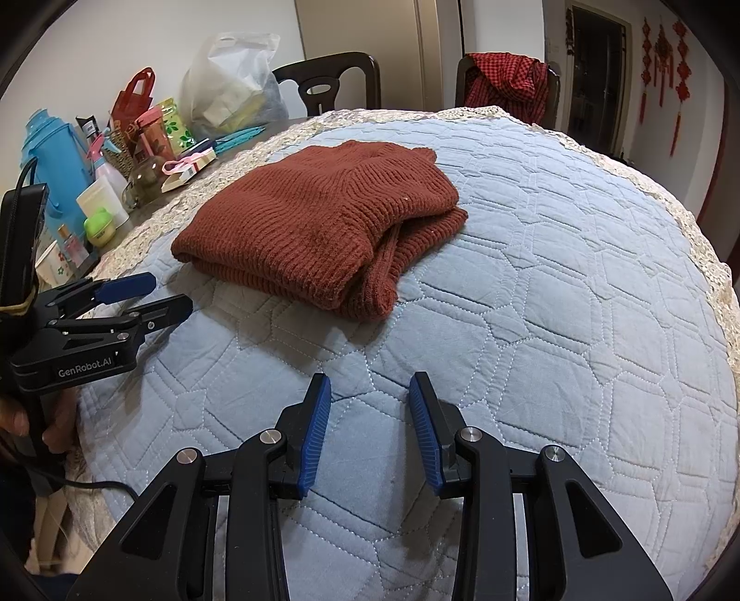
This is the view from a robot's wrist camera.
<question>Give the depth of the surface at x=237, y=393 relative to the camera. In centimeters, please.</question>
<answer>13 cm</answer>
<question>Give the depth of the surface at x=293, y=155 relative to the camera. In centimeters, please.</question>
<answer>26 cm</answer>
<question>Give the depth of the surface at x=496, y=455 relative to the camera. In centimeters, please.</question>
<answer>7 cm</answer>
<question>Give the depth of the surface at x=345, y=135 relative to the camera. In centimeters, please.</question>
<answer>38 cm</answer>
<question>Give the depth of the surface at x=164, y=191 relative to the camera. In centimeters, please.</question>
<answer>40 cm</answer>
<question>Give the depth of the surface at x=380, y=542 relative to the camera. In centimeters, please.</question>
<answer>8 cm</answer>
